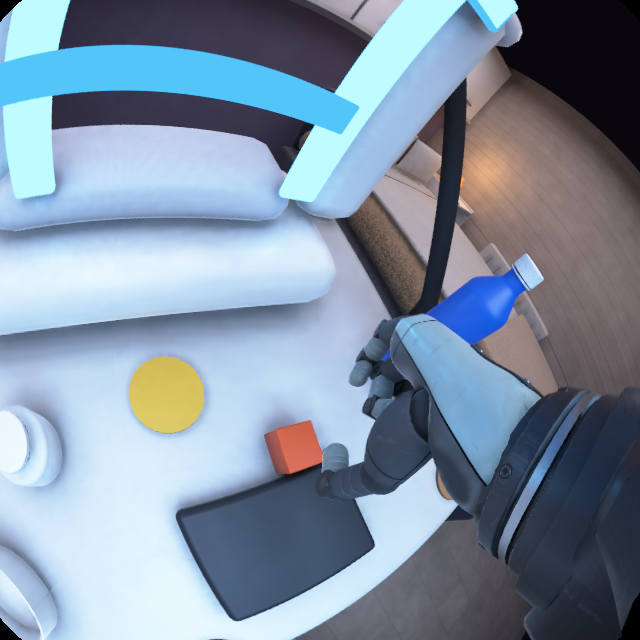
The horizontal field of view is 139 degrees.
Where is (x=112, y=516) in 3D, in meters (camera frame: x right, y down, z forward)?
(-0.186, 0.176, 0.135)

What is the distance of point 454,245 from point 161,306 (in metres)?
1.890

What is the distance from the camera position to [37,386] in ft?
0.485

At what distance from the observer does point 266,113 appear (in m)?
1.827

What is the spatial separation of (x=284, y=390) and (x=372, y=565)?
0.825 ft

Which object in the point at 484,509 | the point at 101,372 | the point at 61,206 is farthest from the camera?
the point at 101,372

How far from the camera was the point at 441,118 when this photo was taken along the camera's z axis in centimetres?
235.5

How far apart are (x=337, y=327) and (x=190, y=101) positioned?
2327 millimetres

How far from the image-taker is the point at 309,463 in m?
0.224

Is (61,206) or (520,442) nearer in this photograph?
(520,442)

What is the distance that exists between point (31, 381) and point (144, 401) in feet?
0.455

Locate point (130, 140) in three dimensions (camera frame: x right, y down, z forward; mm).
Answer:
(-177, -167, 160)

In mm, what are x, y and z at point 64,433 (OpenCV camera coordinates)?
(-241, 107, 148)

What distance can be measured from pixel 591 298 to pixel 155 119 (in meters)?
4.163

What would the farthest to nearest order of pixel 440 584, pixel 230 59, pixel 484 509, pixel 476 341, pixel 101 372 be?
pixel 440 584 → pixel 476 341 → pixel 101 372 → pixel 230 59 → pixel 484 509

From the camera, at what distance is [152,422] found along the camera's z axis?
202 millimetres

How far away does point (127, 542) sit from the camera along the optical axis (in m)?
0.129

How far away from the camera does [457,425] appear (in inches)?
2.66

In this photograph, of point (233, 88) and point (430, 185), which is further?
point (430, 185)

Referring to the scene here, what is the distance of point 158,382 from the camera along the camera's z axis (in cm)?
22.4

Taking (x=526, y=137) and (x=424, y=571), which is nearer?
(x=424, y=571)

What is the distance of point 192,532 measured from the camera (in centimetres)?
15.3

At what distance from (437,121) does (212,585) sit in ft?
12.618
